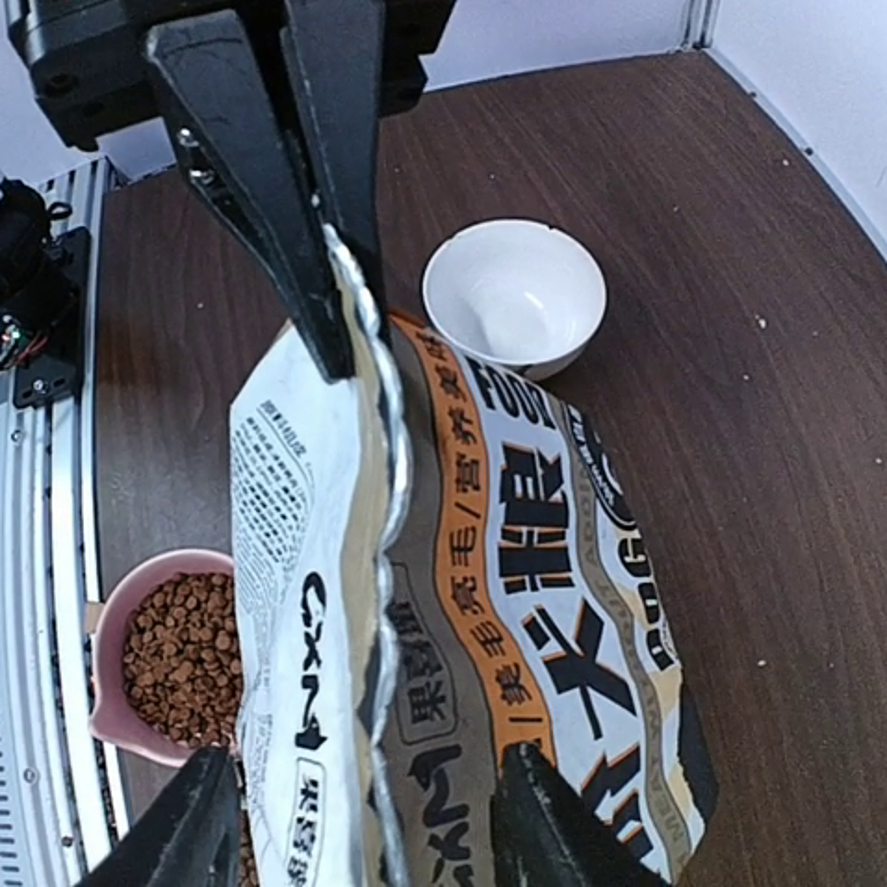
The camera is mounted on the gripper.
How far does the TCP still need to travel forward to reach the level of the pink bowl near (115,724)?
Around 16.1 centimeters
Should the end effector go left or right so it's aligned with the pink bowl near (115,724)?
Left
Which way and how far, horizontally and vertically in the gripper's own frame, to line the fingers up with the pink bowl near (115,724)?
Left by 13.8 centimeters, then down by 18.9 centimeters
